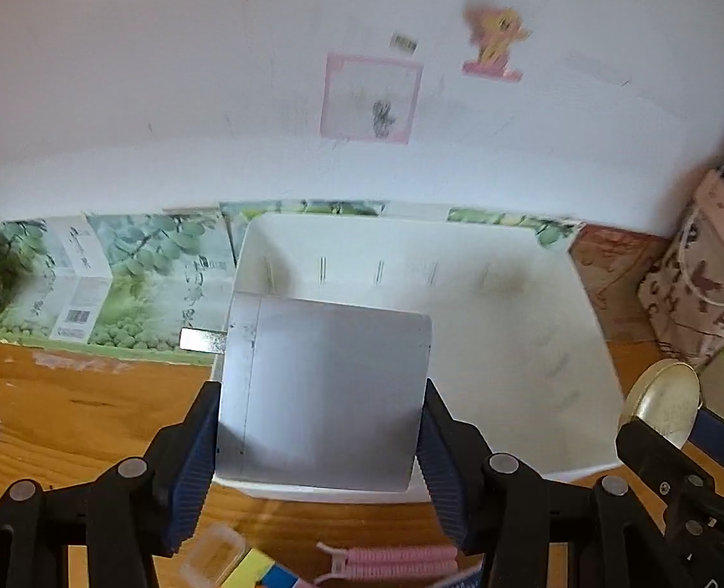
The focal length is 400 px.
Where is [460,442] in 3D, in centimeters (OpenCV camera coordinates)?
(2.4, 3.5, 8.7)

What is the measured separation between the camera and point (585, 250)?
41.2 centimetres

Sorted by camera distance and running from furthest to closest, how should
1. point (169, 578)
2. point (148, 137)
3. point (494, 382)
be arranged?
1. point (494, 382)
2. point (148, 137)
3. point (169, 578)

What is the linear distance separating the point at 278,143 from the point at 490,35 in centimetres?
19.0

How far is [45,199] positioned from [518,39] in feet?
1.524

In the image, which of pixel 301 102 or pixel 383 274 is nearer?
pixel 301 102

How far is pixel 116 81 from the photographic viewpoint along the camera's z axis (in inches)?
9.32

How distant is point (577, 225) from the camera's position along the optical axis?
0.372m

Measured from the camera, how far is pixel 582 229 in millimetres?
385

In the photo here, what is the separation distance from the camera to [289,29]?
23.0cm

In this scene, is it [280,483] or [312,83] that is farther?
[312,83]

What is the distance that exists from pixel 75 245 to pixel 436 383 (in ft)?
1.367

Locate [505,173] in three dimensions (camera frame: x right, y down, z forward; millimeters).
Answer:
(133, -108, 334)

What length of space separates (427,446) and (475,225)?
1.004 ft

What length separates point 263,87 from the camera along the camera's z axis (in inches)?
10.37

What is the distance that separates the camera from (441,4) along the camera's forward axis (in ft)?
0.723

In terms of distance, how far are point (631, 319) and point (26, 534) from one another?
567 millimetres

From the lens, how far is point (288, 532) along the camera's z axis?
10.23 inches

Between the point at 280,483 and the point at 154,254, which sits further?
the point at 154,254

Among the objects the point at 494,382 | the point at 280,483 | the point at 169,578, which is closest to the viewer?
the point at 280,483

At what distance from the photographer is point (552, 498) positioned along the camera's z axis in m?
0.069

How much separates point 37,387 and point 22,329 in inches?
3.64

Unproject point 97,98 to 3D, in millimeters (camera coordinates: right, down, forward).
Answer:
(-214, -164, 244)
